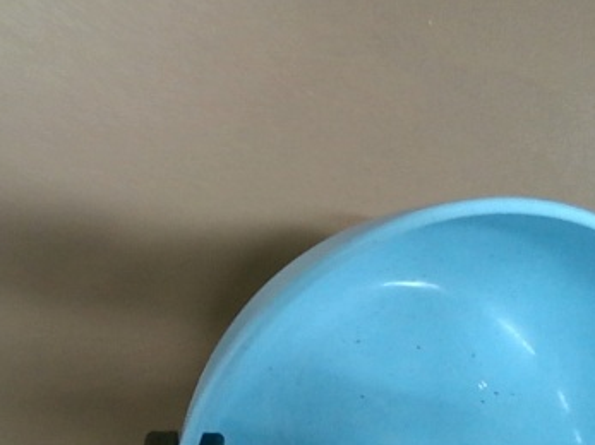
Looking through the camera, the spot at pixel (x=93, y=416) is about 28 cm away.
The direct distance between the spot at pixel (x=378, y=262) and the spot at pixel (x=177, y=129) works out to 14 cm.
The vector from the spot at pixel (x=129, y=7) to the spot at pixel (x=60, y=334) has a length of 14 cm.
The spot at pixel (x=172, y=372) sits 29 cm from the camera.
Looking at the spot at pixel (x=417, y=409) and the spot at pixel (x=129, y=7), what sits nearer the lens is the spot at pixel (x=417, y=409).
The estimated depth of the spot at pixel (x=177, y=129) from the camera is 28 cm.
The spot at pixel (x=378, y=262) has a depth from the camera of 17 cm.
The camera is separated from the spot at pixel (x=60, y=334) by 27 cm.
